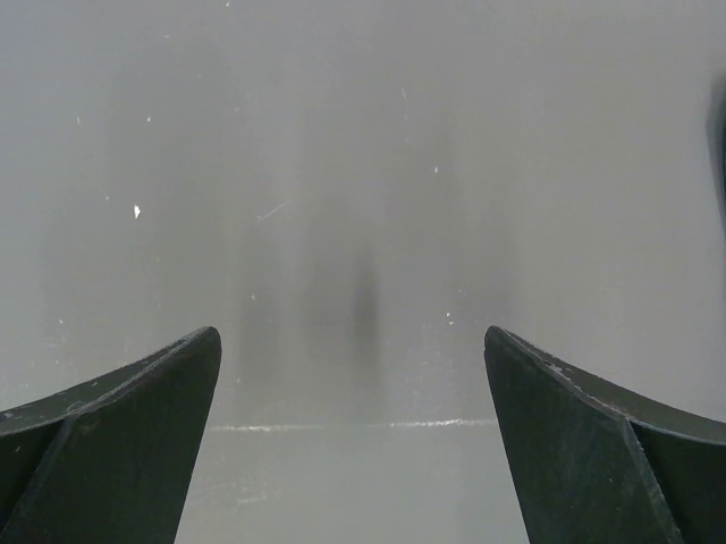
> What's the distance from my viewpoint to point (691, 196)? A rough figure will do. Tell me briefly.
In this image, the depth of point (691, 196) is roughly 272 millimeters.
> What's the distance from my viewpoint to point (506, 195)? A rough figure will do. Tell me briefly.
In this image, the depth of point (506, 195) is roughly 260 millimeters.
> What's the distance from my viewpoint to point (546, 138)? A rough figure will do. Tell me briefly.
In this image, the depth of point (546, 138) is roughly 265 millimeters.
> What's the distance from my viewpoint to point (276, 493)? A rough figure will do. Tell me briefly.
In this image, the depth of point (276, 493) is roughly 237 millimeters.
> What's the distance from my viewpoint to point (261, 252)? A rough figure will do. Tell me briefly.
In this image, the depth of point (261, 252) is roughly 244 millimeters.
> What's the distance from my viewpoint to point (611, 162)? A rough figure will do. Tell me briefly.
In this image, the depth of point (611, 162) is roughly 268 millimeters.
